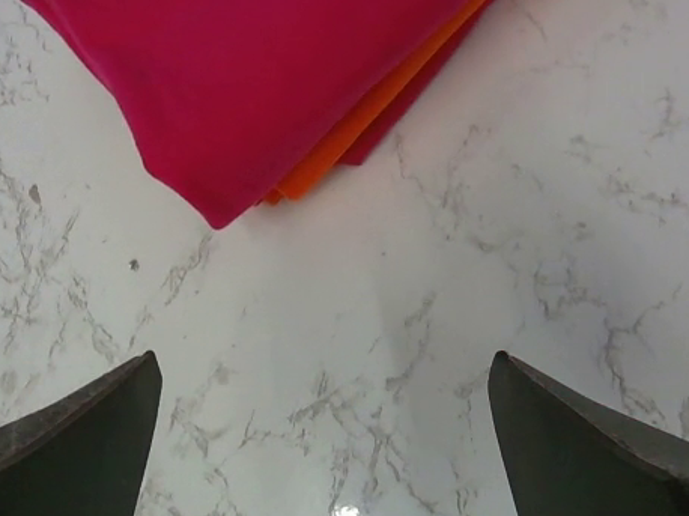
Tell me whether the point at (564, 485) is closer to the camera than the point at (588, 32). Yes or no? -> Yes
How far does the camera sit from the orange tee seen at (319, 170) (inches)? -> Approx. 9.1 in
Find the real distance, not the image one, between the orange tee seen at (319, 170) and the point at (504, 333). (Unit: inches) -> Approx. 3.7 in
Which is the more distant of the point at (200, 408) and the point at (504, 333)? -> The point at (200, 408)
So how far away from us is the point at (127, 375) in this picture (inches)? -> Approx. 5.0 in
Need depth of the point at (115, 376) from the camera. (Unit: inches) -> Approx. 4.9 in
